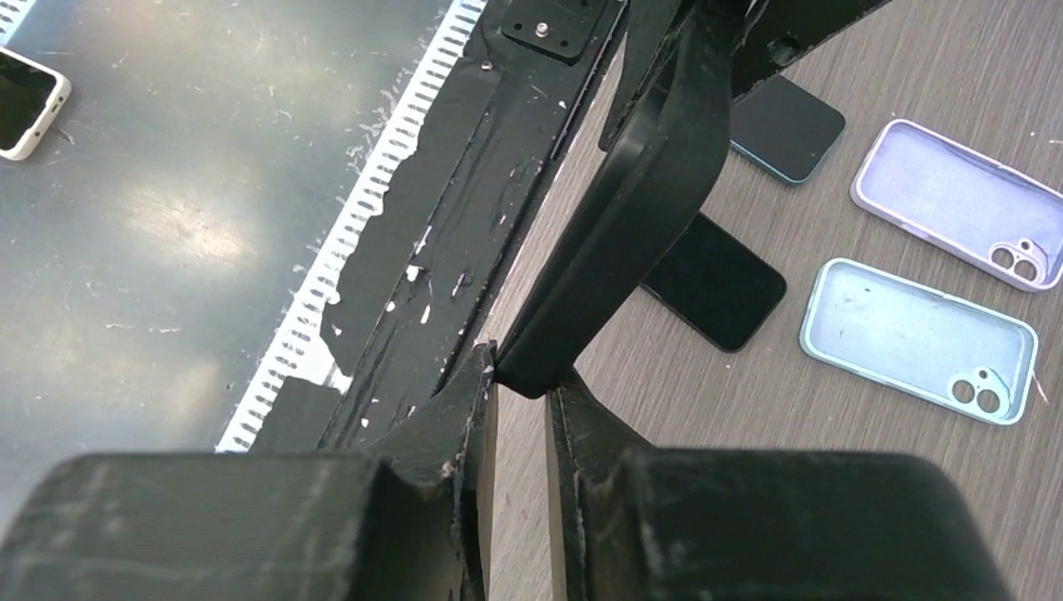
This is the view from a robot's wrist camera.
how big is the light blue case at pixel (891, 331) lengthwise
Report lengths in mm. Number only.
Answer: 160
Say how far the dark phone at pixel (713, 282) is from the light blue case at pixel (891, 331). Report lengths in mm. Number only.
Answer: 130
